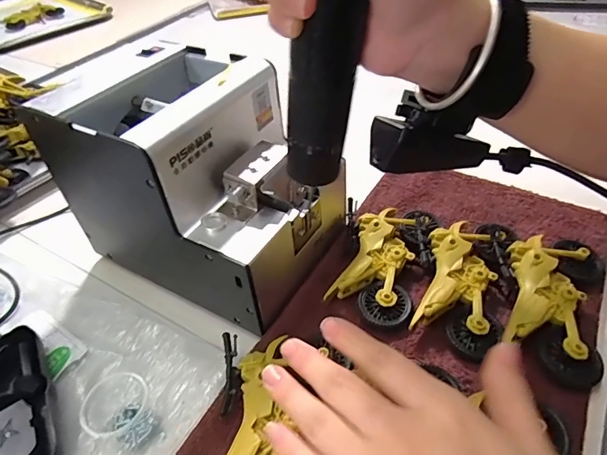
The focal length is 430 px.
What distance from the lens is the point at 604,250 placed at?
334 mm

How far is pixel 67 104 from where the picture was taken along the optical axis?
0.282 metres

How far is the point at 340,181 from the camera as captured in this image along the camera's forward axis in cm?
34.7

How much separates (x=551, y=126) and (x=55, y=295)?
37.7 centimetres

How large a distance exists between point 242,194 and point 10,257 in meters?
0.246

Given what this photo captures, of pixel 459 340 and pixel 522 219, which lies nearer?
pixel 459 340

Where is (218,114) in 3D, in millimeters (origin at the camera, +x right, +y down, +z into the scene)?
(-56, -75, 287)

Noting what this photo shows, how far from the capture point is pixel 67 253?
15.32 inches

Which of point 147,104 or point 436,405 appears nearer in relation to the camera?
point 436,405

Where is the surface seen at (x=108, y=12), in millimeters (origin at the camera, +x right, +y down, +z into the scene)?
(-390, -431, 869)

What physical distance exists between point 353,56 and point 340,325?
0.137 metres

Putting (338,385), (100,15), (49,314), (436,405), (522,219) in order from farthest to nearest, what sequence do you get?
1. (100,15)
2. (522,219)
3. (49,314)
4. (338,385)
5. (436,405)

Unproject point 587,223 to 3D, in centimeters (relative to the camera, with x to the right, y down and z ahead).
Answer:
(23.4, -0.3, 35.7)

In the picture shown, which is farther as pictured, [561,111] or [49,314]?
[49,314]

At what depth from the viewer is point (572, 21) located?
2.373 feet

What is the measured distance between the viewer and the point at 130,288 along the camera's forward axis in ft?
1.161

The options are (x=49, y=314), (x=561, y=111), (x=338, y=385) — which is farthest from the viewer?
(x=49, y=314)

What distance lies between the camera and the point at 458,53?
0.669 feet

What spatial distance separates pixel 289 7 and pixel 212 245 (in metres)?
0.143

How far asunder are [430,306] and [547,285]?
8.2 centimetres

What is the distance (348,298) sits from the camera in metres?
0.320

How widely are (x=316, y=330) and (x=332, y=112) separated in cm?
15.0

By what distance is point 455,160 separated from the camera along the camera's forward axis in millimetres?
264
